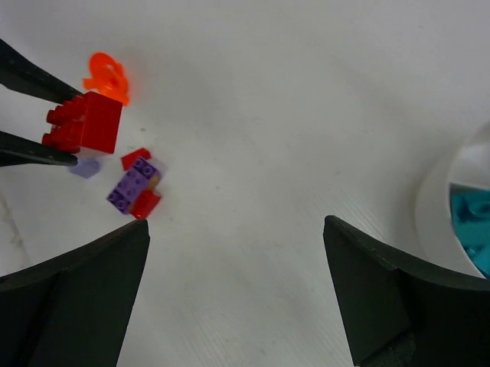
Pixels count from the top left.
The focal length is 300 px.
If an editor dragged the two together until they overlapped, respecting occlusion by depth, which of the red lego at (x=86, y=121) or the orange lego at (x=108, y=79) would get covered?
the orange lego
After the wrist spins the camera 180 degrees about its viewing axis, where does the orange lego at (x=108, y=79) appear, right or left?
right
